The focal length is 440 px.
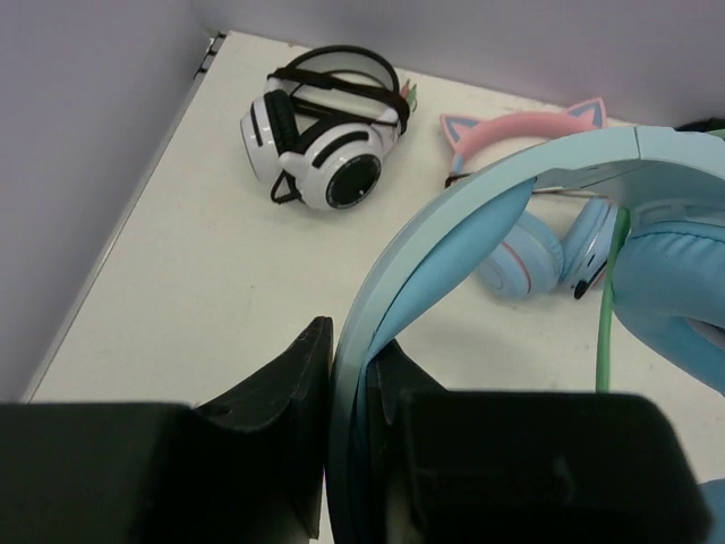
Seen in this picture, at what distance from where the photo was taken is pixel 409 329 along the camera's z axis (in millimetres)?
439

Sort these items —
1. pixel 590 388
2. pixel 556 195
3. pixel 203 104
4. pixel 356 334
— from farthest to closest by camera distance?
pixel 203 104 → pixel 556 195 → pixel 590 388 → pixel 356 334

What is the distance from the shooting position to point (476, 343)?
1.406ft

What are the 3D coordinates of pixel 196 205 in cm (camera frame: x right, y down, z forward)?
(-19.4, -8.3, 50.6)

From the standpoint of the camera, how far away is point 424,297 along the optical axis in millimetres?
107

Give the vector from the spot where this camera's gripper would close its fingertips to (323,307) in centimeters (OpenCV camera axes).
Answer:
(-3.8, 1.4, 30.6)

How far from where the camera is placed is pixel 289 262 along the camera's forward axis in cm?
47.4

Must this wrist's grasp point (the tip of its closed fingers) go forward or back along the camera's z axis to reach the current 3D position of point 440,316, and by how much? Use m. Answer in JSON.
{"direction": "forward", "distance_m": 0.290}

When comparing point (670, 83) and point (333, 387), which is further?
point (670, 83)

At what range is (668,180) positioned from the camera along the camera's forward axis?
4.18 inches

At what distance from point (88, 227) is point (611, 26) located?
0.57 meters

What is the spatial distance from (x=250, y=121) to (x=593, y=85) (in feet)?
1.14

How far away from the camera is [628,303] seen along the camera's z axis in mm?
158

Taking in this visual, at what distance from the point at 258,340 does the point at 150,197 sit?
223 mm

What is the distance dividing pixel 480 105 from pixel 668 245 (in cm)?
42.2

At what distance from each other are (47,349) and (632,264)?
0.57m

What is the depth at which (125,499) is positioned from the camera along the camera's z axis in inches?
1.18

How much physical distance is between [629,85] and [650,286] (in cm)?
39.1

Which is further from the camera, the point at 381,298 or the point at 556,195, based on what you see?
the point at 556,195

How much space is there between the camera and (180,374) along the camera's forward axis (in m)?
0.45

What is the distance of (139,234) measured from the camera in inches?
19.87

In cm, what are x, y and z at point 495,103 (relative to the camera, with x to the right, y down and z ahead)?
(14.7, -19.7, 49.9)

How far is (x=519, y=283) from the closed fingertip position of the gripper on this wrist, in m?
0.27

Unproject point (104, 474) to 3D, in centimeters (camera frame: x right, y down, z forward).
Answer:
(-1.8, 1.4, 3.0)

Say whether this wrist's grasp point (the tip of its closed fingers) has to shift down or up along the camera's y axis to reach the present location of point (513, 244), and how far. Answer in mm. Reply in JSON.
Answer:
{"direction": "up", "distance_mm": 45}

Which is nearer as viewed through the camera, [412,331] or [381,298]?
[381,298]

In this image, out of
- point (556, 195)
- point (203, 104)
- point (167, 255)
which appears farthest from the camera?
point (203, 104)
